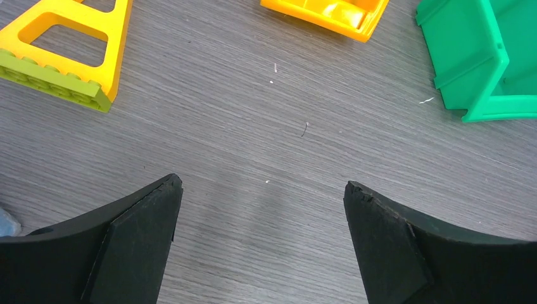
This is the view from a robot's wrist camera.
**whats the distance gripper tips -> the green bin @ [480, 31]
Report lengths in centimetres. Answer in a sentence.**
The green bin @ [480, 31] is located 28.6 cm from the end effector's fingertips.

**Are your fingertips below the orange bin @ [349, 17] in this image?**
Yes.

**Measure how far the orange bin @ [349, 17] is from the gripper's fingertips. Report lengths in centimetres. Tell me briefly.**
Distance from the fingertips to the orange bin @ [349, 17]: 21.8 cm.

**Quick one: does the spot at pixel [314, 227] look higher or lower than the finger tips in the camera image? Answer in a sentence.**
The spot at pixel [314, 227] is lower in the camera image.

